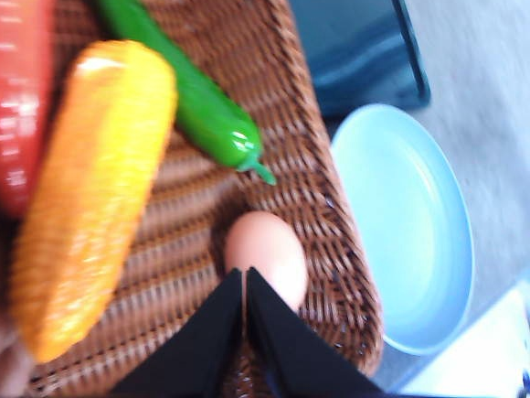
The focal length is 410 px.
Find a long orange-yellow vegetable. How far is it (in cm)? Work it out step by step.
Pixel: (116, 114)
Endpoints: (38, 361), (138, 43)
Size in the image = √((138 - 38)² + (361 - 43)²) = 333 px
Real size ≈ 13.7 cm
Depth = focal length · real size / size in the image = 410 · 13.7 / 333 = 16.9 cm
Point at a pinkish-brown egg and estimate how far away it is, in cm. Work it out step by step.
Pixel: (262, 242)
Endpoints: (229, 231), (307, 276)
Size in the image = √((307 - 229)² + (276 - 231)²) = 90 px
Real size ≈ 4.9 cm
Depth = focal length · real size / size in the image = 410 · 4.9 / 90 = 22.3 cm
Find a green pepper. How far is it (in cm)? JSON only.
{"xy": [214, 123], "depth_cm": 22.4}
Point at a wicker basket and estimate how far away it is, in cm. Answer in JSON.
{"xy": [222, 8], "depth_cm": 26.0}
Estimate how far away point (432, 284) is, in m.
0.387
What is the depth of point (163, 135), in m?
0.197
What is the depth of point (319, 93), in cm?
34.2
